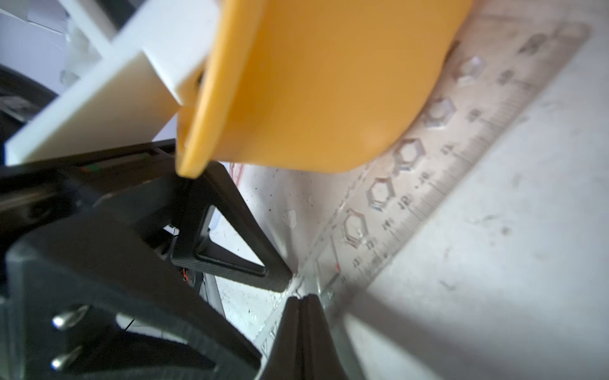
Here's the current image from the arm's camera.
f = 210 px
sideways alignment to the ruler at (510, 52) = 2.2in right
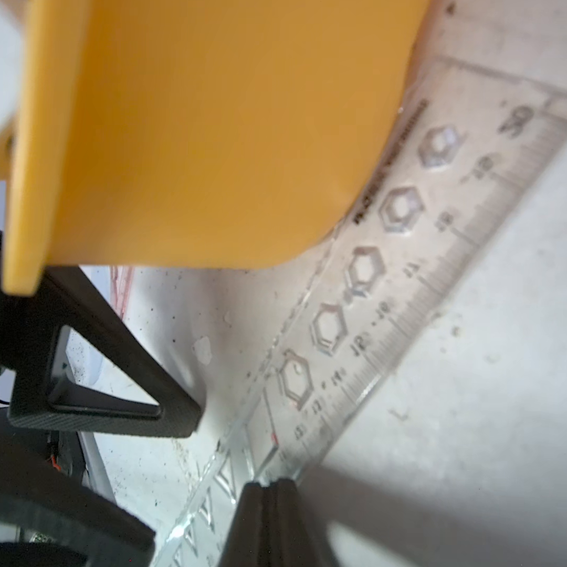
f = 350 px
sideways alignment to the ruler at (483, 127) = 1.5in right
